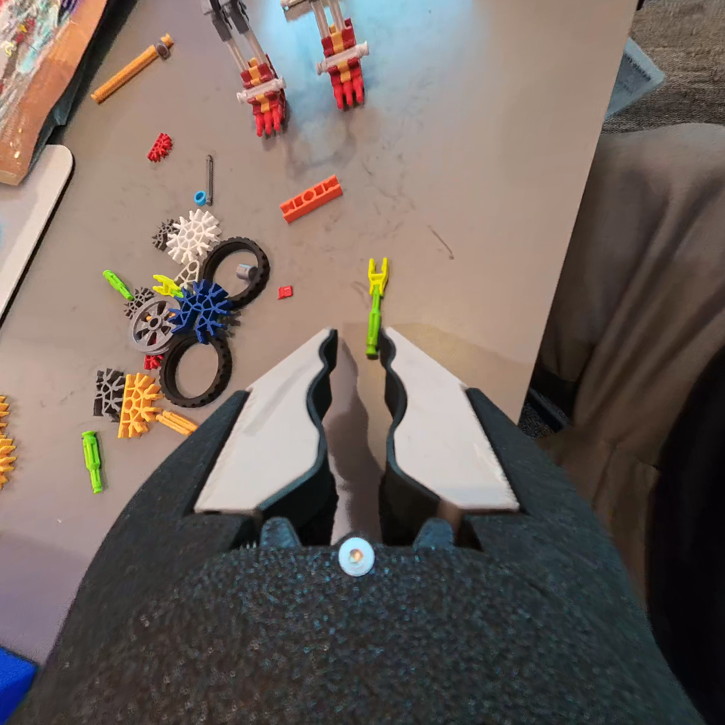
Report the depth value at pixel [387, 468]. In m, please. I'd say 0.075 m.
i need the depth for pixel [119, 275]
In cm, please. I'd say 21.4 cm.
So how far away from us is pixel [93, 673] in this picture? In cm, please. About 4.0 cm from the camera.
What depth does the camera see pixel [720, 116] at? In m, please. 0.809 m, roughly.
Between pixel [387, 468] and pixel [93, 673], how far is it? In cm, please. approx 5.7 cm
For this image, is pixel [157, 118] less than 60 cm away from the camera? Yes
